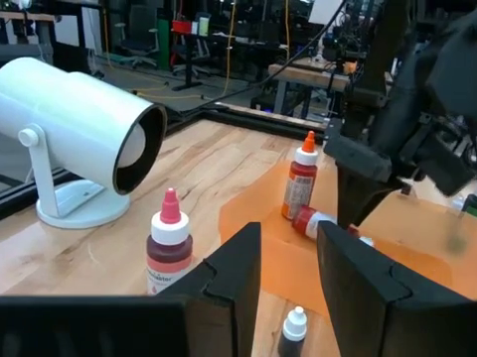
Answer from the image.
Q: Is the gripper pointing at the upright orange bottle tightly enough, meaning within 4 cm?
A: No
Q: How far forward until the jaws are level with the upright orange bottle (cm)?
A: 28.3
